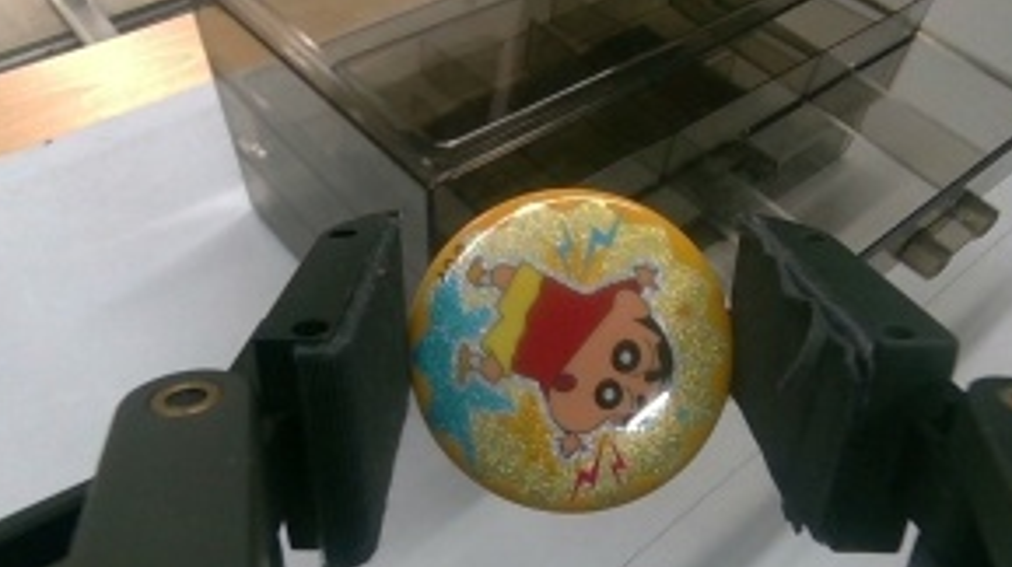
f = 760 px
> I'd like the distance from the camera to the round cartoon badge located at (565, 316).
~9.5 centimeters.
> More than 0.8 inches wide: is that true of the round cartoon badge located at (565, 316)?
Yes.
